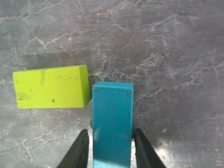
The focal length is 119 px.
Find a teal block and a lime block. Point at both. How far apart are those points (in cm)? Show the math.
Teal block: at (112, 115), depth ≈ 8.3 cm
Lime block: at (51, 87), depth ≈ 9.2 cm
Gap in the image plane ≈ 5.0 cm
Depth gap = 9.2 − 8.3 = 0.9 cm
Total distance = √(gap in the image plane² + depth gap²) = √(5.0² + 0.9²) = 5.1 cm
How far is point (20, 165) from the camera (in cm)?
12.8
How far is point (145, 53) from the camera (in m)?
0.091
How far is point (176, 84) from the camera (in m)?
0.090
